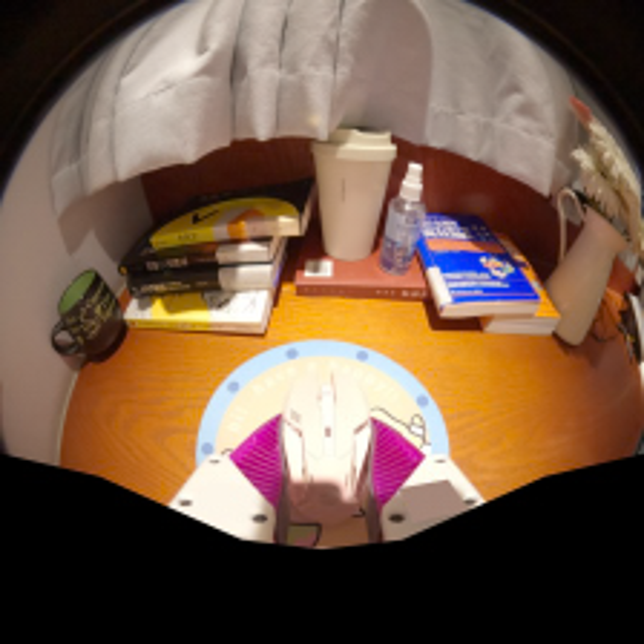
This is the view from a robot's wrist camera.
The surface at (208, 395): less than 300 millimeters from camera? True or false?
true
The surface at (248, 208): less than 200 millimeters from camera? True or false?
false
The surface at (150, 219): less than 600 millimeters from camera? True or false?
true
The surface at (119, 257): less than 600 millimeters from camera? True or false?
true
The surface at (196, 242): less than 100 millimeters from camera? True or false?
false
